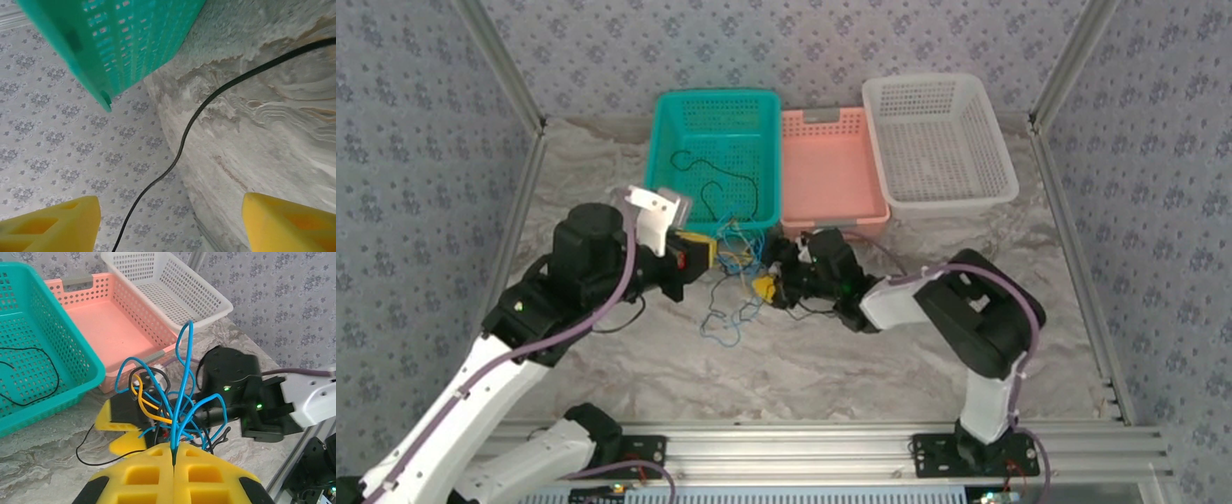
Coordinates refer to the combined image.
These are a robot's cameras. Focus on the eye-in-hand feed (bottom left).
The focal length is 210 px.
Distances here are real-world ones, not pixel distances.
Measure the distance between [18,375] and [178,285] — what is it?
552 millimetres

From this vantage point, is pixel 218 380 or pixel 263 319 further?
pixel 263 319

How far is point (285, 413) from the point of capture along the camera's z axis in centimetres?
26.0

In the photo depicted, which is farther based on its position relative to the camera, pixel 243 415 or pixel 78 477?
pixel 78 477

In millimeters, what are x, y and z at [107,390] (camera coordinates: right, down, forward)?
(-130, 25, 428)

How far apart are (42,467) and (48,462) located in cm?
1.1

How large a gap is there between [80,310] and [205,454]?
1.888 feet

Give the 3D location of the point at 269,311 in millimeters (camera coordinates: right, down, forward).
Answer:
(353, -236, 728)

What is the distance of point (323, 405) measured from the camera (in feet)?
0.801

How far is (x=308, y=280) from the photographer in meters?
0.614

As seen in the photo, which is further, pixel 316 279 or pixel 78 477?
pixel 316 279

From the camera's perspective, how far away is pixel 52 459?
33.9 cm

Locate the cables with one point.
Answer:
(177,409)

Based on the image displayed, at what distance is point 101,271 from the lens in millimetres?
637

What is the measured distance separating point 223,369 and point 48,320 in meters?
0.384

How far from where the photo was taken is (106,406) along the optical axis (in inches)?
10.48

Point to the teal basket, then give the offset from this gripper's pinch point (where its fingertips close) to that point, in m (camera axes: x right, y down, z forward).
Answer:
[78, 370], offset (-0.178, -0.050, 0.304)

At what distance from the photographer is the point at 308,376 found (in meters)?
0.261

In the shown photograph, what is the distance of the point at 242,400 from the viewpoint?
0.266 metres
